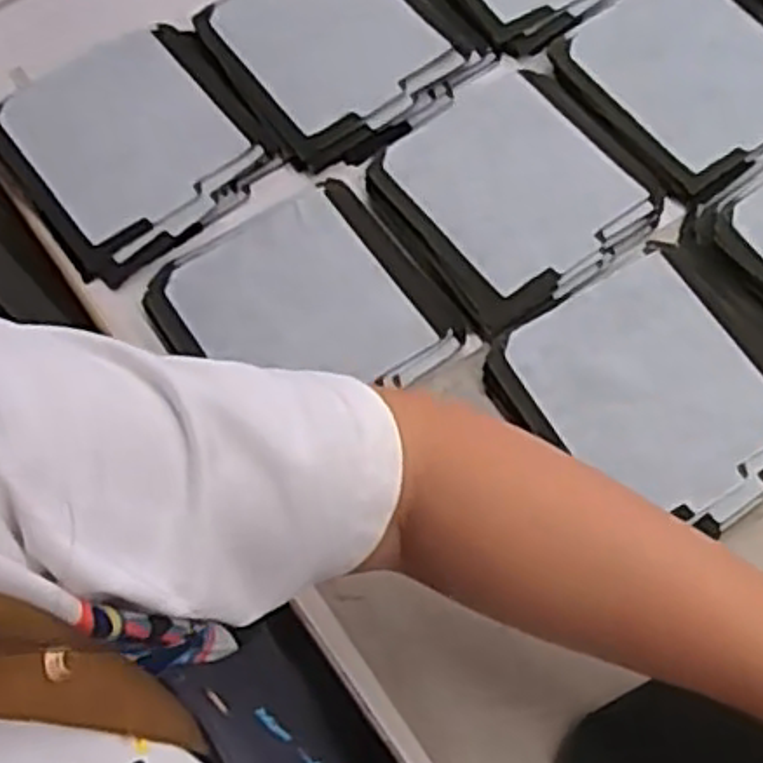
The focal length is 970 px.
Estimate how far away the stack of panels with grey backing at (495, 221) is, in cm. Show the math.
Endpoints: (432, 270), (608, 135)
Physical span: about 12.9 cm
Span in the image = sqrt((608 - 432)^2 + (270 - 135)^2) = 222 px
Distance from the camera = focal length * physical span / span in the image = 970 * 12.9 / 222 = 56.4 cm
